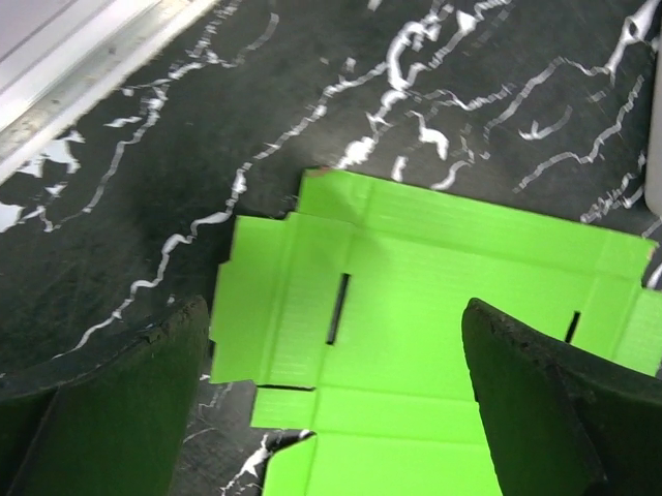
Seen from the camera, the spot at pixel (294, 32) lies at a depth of 17.8 centimeters.
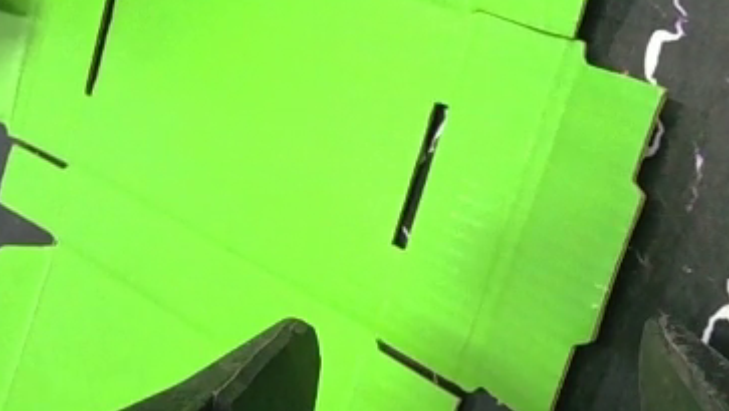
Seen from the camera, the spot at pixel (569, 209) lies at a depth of 17.6 centimeters.
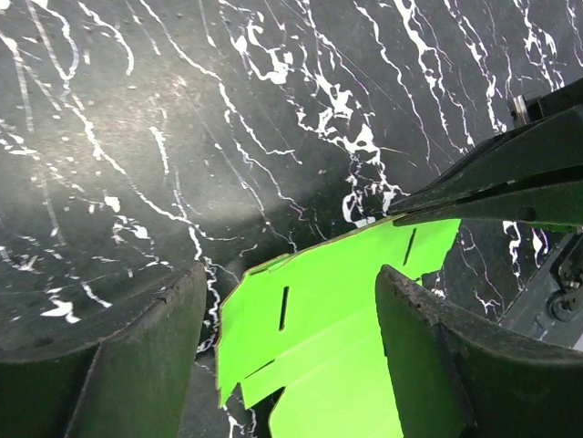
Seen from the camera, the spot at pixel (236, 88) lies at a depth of 24.8 centimeters.
